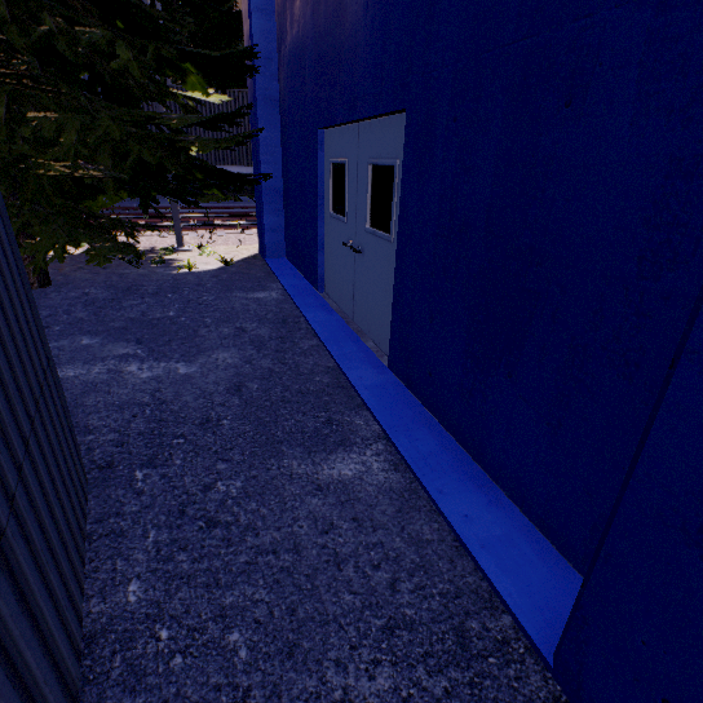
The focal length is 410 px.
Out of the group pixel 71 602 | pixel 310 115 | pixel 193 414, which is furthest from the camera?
pixel 310 115

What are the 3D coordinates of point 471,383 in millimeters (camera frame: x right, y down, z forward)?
(902, 243, 3137)

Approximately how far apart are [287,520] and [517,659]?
1.46 m

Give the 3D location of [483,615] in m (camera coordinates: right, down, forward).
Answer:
(0.69, 1.38, 2.14)

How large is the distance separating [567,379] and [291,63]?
24.4ft

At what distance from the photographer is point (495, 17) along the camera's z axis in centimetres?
250

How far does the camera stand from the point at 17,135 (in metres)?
4.99

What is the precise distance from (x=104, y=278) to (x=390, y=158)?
6.33 metres

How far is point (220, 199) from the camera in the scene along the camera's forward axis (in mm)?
22224

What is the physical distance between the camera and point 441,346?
349 centimetres

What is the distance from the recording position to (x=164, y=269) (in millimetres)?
8646

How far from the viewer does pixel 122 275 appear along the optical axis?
26.6ft

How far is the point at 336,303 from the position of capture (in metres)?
6.63

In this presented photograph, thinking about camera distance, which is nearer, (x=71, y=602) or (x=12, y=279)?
(x=71, y=602)

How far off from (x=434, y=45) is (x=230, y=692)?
415 centimetres

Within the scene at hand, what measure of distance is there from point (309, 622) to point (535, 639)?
112 centimetres

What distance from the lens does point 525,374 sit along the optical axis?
257 cm

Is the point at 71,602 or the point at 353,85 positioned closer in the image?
the point at 71,602

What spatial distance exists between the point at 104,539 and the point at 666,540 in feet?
9.31

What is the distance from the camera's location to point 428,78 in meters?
3.25

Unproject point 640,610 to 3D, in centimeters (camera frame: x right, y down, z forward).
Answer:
(101, 91, 144)

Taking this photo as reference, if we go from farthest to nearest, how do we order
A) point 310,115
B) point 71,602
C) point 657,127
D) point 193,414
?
point 310,115
point 193,414
point 71,602
point 657,127

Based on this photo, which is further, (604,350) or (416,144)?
(416,144)
